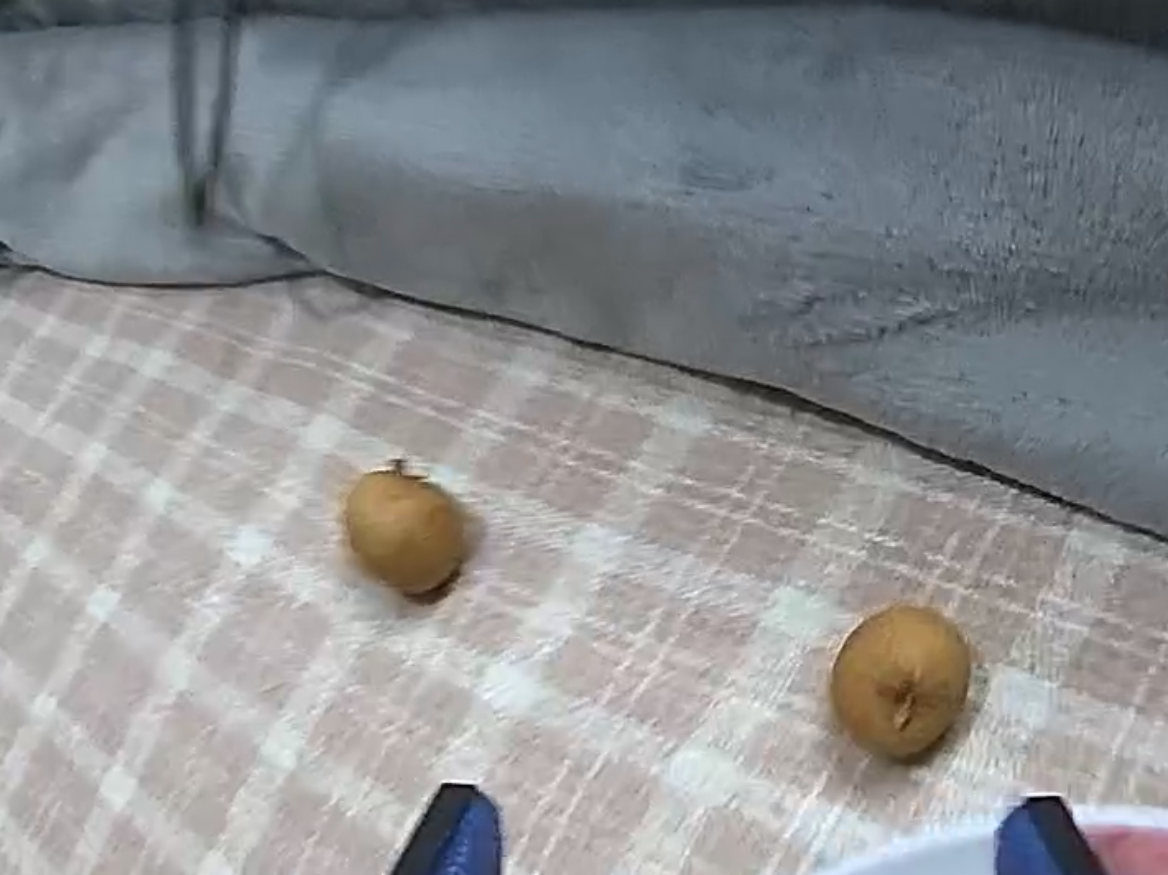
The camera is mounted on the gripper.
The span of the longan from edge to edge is 2.6 centimeters.
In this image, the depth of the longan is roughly 17.6 centimeters.
